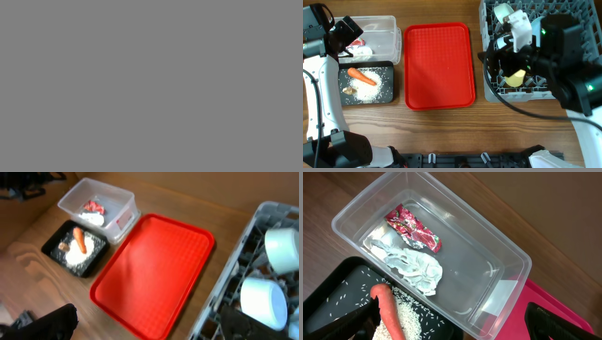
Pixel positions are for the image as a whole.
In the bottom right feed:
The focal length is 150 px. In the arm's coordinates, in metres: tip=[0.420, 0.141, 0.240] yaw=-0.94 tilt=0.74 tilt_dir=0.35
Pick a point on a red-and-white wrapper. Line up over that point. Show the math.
Red-and-white wrapper: at (413, 230)
Where the gripper would land: (427, 300)
Offset right in the picture ≈ -0.034 m
Offset up in the picture ≈ 0.149 m
Picture right, in the arm's axes = (cos(yaw), sin(yaw)) = (cos(-0.94), sin(-0.94)) = (0.590, -0.808)
Picture up, in the arm's axes = (-sin(yaw), cos(yaw)) = (0.808, 0.590)
Move = offset right · picture right + offset up · picture up = -0.034 · (0.590, -0.808) + 0.149 · (0.808, 0.590) = (0.100, 0.115) m
New position = tip + move = (0.420, 0.141) + (0.100, 0.115) = (0.520, 0.256) m
Distance to move = √(0.100² + 0.115²) = 0.152 m
Lined up before moving (within 0.02 m)? 0.152 ≥ 0.02, so no
